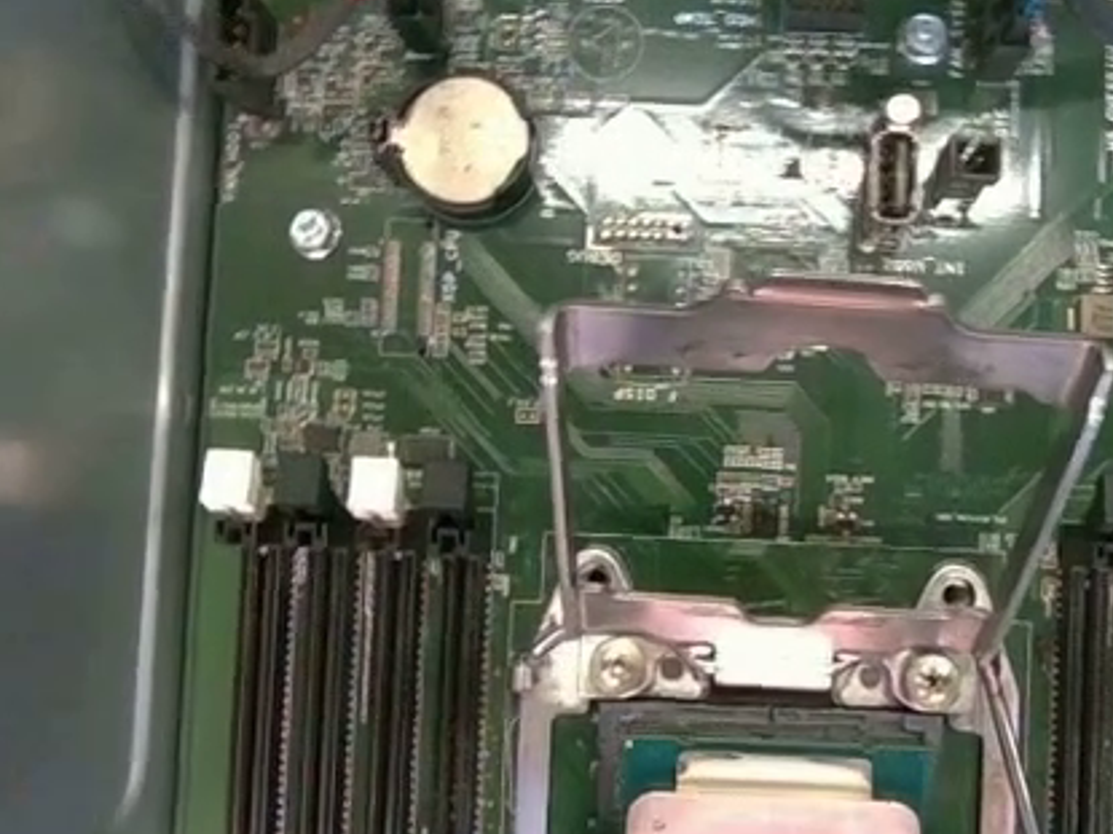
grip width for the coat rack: No coat rack visible
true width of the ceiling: Can't see any ceiling
round coin cell battery position in the image: [457, 146]
